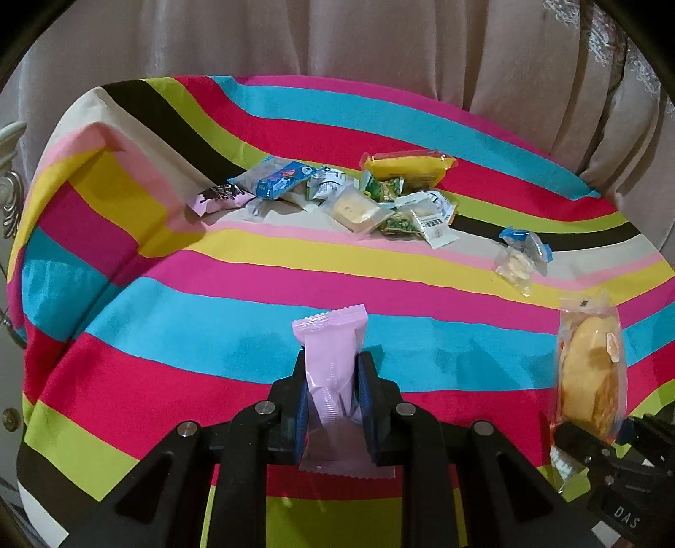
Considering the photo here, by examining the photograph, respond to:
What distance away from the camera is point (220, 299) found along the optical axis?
7.24 inches

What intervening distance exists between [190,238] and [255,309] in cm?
12.0

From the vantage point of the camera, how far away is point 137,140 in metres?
0.15

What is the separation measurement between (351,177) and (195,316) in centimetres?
27.4

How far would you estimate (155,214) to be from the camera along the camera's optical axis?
204 millimetres

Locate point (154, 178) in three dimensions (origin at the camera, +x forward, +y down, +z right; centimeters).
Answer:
(19.3, -10.9, -17.5)

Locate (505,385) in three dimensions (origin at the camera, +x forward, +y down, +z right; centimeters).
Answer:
(15.7, 7.3, 13.0)

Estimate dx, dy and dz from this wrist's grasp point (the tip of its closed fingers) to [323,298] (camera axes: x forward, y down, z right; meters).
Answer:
(0.069, -0.028, -0.007)

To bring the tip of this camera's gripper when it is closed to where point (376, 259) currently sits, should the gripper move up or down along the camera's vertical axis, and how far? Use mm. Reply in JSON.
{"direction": "up", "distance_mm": 63}

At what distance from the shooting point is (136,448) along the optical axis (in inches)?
3.66

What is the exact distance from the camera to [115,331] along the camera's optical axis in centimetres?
14.1

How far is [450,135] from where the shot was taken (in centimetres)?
34.0

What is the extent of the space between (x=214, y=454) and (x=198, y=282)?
0.16 meters

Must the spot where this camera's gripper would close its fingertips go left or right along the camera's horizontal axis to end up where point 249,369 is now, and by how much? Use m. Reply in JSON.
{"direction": "left", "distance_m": 0.051}

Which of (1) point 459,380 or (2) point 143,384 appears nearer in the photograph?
(2) point 143,384

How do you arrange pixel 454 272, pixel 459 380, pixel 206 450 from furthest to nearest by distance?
pixel 454 272 > pixel 459 380 > pixel 206 450

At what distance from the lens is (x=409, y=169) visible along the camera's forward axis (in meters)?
0.30

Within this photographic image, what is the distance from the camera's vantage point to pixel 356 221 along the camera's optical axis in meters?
0.27

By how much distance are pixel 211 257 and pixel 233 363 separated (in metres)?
0.11

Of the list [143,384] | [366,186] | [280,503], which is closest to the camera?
[280,503]

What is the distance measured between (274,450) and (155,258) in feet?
0.70

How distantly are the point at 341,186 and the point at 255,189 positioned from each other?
0.11m

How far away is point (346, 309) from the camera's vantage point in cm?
13.1

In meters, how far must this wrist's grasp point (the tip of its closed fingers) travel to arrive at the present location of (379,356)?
0.05

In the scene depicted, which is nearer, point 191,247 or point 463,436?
point 463,436

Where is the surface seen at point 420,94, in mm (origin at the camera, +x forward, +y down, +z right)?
(318, -318, 142)

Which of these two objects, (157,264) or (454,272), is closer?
(157,264)
